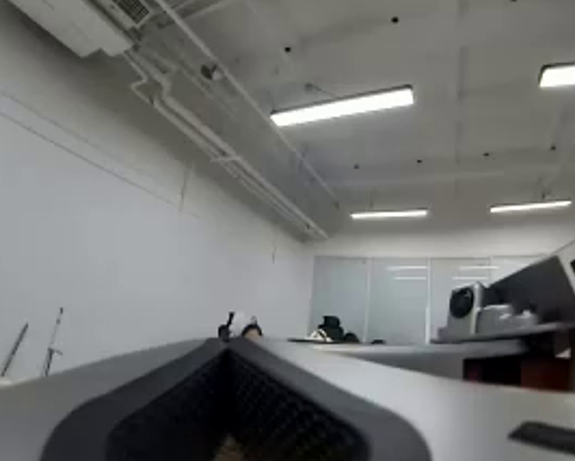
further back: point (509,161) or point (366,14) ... point (509,161)
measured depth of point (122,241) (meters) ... 2.6
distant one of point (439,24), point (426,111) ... point (426,111)
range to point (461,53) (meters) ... 2.5
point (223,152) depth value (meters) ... 3.3
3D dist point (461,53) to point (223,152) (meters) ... 2.4
